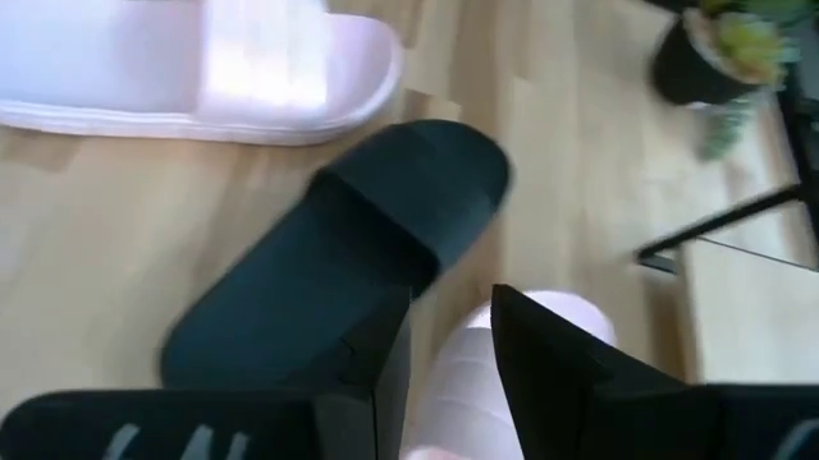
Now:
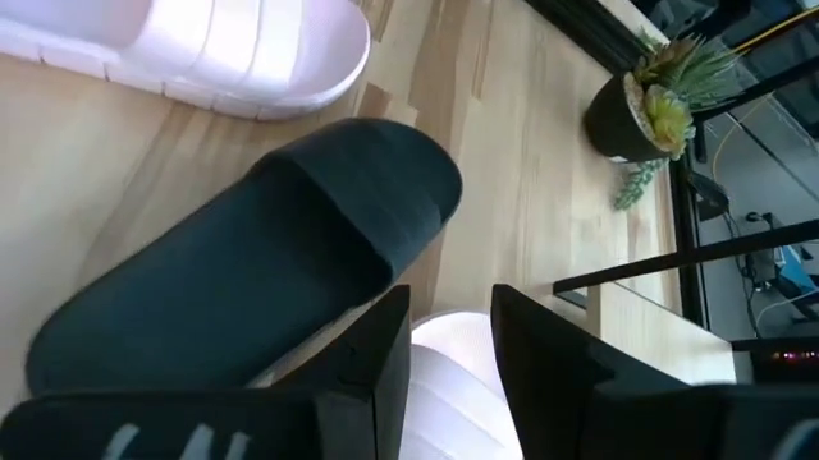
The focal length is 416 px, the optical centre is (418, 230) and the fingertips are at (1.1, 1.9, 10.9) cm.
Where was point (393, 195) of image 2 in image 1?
[435, 190]
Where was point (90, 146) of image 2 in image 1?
[182, 194]
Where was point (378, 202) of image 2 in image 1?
[420, 199]
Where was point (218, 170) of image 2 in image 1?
[285, 195]
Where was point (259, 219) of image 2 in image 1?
[318, 231]
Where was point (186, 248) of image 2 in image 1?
[262, 265]
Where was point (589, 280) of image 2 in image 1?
[671, 242]
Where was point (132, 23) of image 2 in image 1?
[191, 87]
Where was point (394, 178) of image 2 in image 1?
[436, 174]
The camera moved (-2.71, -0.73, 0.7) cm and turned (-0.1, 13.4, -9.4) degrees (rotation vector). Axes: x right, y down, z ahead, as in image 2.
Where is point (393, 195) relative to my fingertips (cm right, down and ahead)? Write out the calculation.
Match in image 1: (435, 190)
Lens distortion: small
Corrected for the turn = (435, 190) rotated by (0.1, -13.4, 9.4) degrees = (344, 184)
Parallax in x = 344 - 393 = -49 px
Pixels from centre = 344 - 418 = -74 px
Depth = (focal length * move right - pixels from centre * move ahead) / parallax = (416 * (-2.71) - (-74) * 0.7) / (-49) = (-1127.36 - (-51.8)) / (-49) = -1075.56 / (-49) = 22.0 cm
Right of the camera = (x - centre x) * depth / focal length = (393 - 418) * 22.0 / 416 = -1.3 cm
Down from the camera = (y - centre y) * depth / focal length = (195 - 230) * 22.0 / 416 = -1.9 cm
From the fingertips = (right, down, depth) - fingertips = (-1.3, -1.9, 22.0) - (1.1, 1.9, 10.9) = (-2.4, -3.8, 11.1) cm
Would closing now pinch that exact spot? no
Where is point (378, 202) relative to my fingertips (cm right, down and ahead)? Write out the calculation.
Match in image 1: (420, 199)
Lens distortion: small
Corrected for the turn = (420, 199) rotated by (0.1, -13.4, 9.4) degrees = (327, 190)
Parallax in x = 327 - 378 = -51 px
Pixels from centre = 327 - 418 = -91 px
Depth = (focal length * move right - pixels from centre * move ahead) / parallax = (416 * (-2.71) - (-91) * 0.7) / (-51) = (-1127.36 - (-63.7)) / (-51) = -1063.66 / (-51) = 20.9 cm
Right of the camera = (x - centre x) * depth / focal length = (378 - 418) * 20.9 / 416 = -2.0 cm
Down from the camera = (y - centre y) * depth / focal length = (202 - 230) * 20.9 / 416 = -1.4 cm
From the fingertips = (right, down, depth) - fingertips = (-2.0, -1.4, 20.9) - (1.1, 1.9, 10.9) = (-3.1, -3.3, 10.0) cm
Would closing now pinch that exact spot? no
